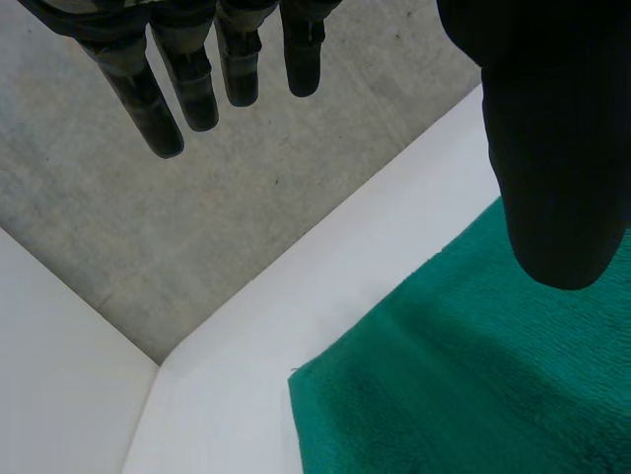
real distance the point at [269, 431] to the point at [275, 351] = 4 in
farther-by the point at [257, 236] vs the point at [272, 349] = 10 in
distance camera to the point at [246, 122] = 24 in
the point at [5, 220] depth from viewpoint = 23 in
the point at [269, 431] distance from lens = 12 in
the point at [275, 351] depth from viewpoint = 16 in
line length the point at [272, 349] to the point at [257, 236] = 11 in
